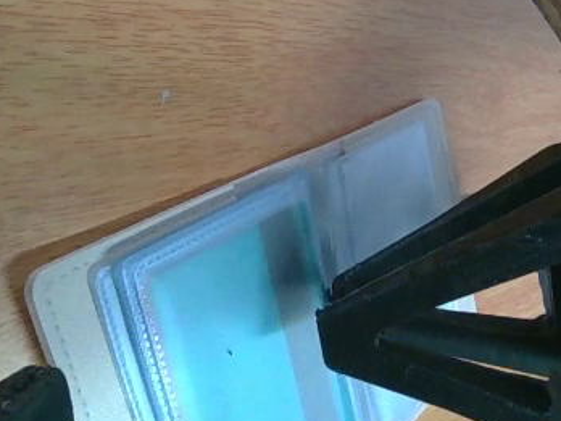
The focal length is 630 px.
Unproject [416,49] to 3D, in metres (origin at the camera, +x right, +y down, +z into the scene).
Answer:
(0.049, -0.058, 0.223)

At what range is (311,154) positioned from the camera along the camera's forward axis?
0.186 m

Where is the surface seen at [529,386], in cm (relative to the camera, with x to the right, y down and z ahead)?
(5.7, 4.0, 14.3)

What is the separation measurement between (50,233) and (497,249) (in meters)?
0.093

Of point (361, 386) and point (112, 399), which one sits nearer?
point (112, 399)

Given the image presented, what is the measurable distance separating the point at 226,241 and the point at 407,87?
0.099 meters

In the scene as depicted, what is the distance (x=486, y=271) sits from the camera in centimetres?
13.2

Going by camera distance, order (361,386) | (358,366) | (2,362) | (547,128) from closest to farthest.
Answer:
(2,362)
(358,366)
(361,386)
(547,128)

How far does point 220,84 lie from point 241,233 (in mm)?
39

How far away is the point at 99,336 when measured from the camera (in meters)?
0.141

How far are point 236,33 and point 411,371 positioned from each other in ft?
0.315

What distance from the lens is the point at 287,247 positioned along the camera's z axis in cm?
17.4

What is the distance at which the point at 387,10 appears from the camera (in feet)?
0.690

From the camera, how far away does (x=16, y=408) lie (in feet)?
0.266

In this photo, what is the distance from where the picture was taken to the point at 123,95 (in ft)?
0.472

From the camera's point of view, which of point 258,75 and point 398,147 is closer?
point 258,75

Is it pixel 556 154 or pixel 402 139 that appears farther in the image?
pixel 402 139

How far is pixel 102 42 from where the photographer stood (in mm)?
139

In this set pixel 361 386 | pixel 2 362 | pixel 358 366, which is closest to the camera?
pixel 2 362

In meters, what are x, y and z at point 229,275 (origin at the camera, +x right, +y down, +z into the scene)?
(-0.012, 0.016, 0.160)

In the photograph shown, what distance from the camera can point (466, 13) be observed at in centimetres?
24.6

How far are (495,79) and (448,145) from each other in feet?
0.156

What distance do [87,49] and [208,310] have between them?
67mm
